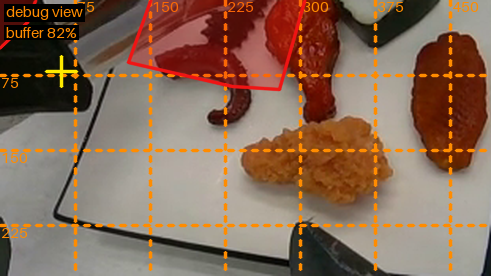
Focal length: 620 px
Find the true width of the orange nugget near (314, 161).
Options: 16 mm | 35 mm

35 mm

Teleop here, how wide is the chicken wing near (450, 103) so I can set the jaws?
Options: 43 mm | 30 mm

30 mm

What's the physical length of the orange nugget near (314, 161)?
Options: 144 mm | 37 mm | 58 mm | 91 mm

58 mm

